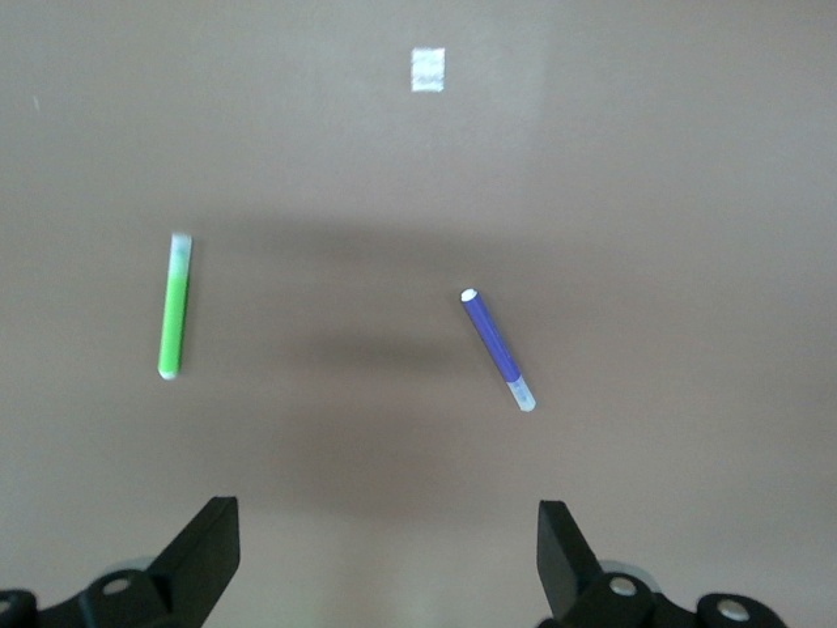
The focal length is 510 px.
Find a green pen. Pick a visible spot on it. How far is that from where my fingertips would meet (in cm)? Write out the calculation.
Where the fingertips would meet: pixel (390, 511), depth ≈ 16.4 cm
Green pen: pixel (181, 242), depth ≈ 43.0 cm
Ahead = object depth − fingertip depth = 43.0 − 16.4 = 26.6 cm
Right of the fingertips ≈ -19.5 cm
Down from the fingertips ≈ -12.8 cm
Straight-line distance = √(ahead² + right² + down²) = √(26.6² + (-19.5)² + (-12.8)²) = 35.4 cm
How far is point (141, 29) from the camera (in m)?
0.380
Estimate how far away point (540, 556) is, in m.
0.144
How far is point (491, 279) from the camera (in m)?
0.449
